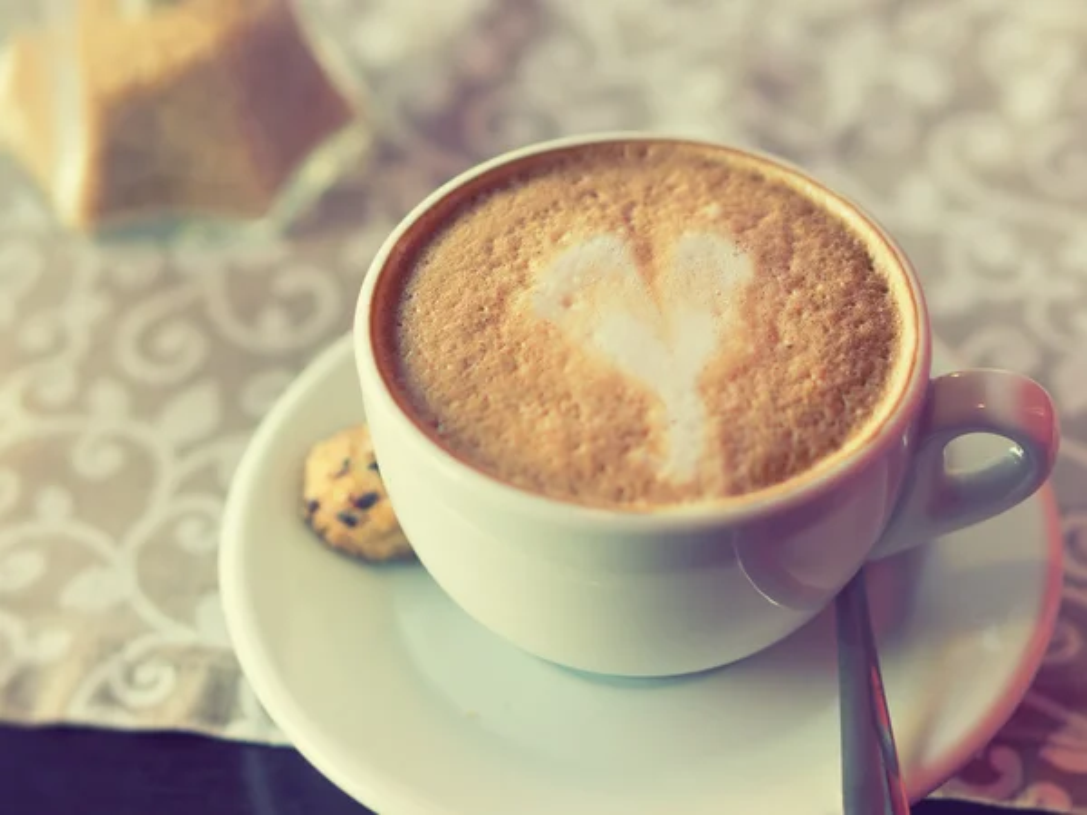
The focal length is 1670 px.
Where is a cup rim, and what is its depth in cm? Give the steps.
Pixel: (683, 511)
Opposite edges: (357, 354), (923, 392)
Apparent span = √((923 − 357)² + (392 − 354)²) = 567 px
Real span ≈ 9.2 cm
Distance from the camera = focal length × real span / apparent span = 1670 × 9.2 / 567 = 27.1 cm
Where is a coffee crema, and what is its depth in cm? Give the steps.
Pixel: (642, 325)
Opposite edges: (377, 321), (903, 335)
Apparent span = √((903 − 377)² + (335 − 321)²) = 526 px
Real span ≈ 9.3 cm
Distance from the camera = focal length × real span / apparent span = 1670 × 9.3 / 526 = 29.5 cm
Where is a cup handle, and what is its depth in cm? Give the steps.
Pixel: (988, 482)
Opposite edges: (877, 558), (1035, 383)
Apparent span = √((1035 − 877)² + (558 − 383)²) = 236 px
Real span ≈ 4.2 cm
Distance from the camera = focal length × real span / apparent span = 1670 × 4.2 / 236 = 29.7 cm
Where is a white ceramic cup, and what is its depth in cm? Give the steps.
Pixel: (703, 547)
Opposite edges: (410, 531), (1046, 477)
Apparent span = √((1046 − 410)² + (531 − 477)²) = 638 px
Real span ≈ 10.8 cm
Distance from the camera = focal length × real span / apparent span = 1670 × 10.8 / 638 = 28.3 cm
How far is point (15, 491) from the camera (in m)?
0.379
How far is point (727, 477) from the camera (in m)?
0.274
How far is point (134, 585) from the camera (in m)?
0.355
